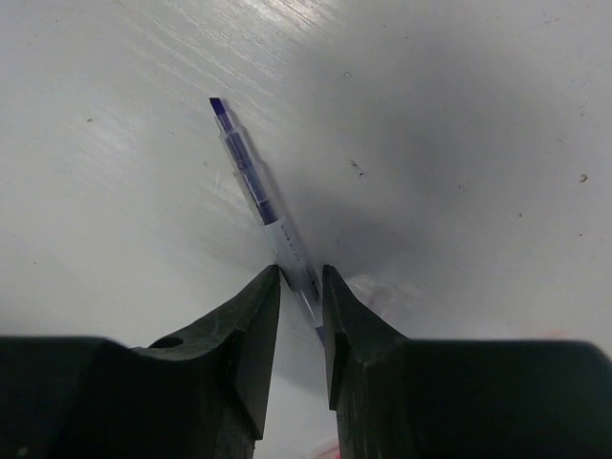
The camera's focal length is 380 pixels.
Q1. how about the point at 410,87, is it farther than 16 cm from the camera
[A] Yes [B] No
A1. B

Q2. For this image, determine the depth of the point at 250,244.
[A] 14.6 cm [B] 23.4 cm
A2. A

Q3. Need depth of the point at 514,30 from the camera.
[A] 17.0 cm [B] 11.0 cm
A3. B

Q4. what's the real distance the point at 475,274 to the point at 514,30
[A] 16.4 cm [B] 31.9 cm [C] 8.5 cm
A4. C

